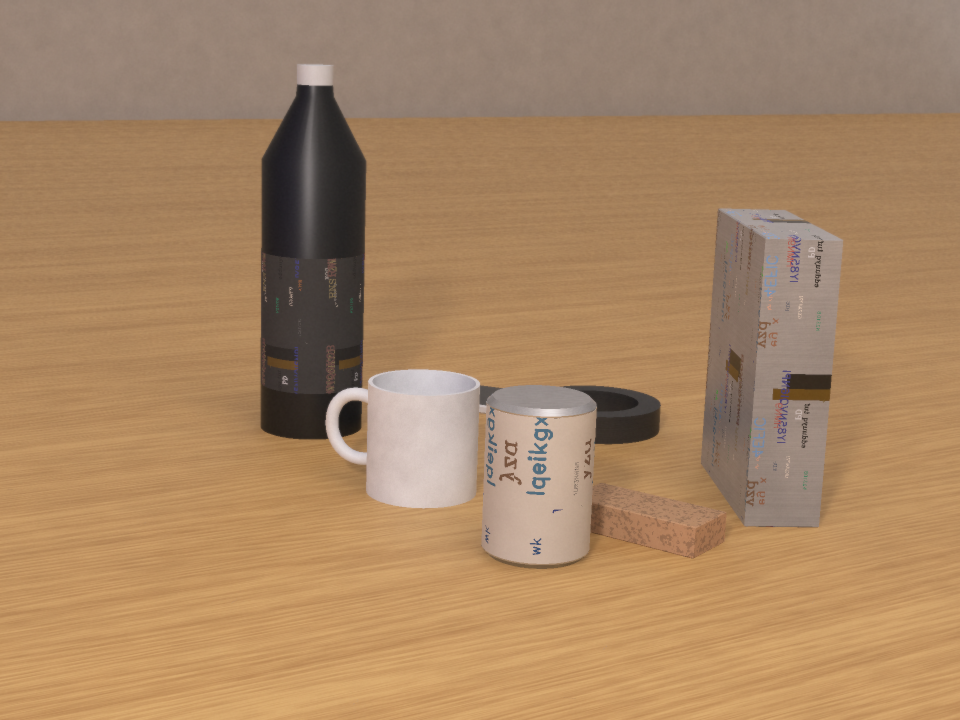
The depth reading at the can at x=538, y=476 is 1.04 m.
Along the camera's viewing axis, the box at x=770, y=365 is 1.14 m out.
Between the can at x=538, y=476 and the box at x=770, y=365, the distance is 0.21 m.
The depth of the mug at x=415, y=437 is 1.17 m.
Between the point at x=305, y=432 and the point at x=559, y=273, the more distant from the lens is the point at x=559, y=273.
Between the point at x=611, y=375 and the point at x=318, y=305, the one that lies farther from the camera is the point at x=611, y=375.
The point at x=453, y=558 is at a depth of 1.07 m.
